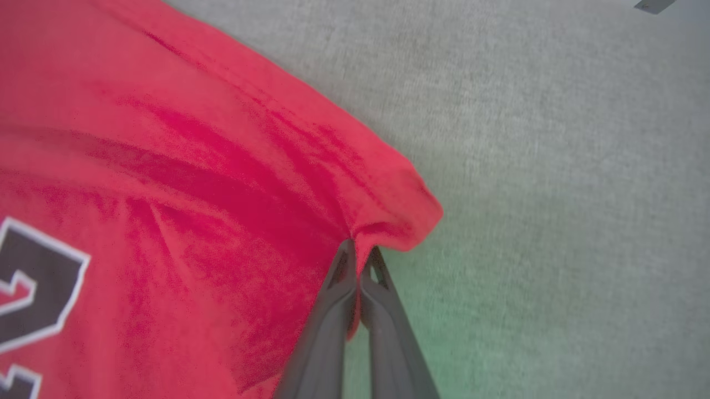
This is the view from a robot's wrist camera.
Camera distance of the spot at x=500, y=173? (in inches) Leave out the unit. 4.6
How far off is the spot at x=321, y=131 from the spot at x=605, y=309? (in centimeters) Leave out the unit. 14.1
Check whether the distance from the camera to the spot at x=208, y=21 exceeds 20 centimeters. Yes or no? no
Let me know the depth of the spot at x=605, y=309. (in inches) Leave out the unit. 4.4
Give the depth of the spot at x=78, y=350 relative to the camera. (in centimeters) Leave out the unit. 10.9
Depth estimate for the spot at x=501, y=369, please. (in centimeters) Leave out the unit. 11.0
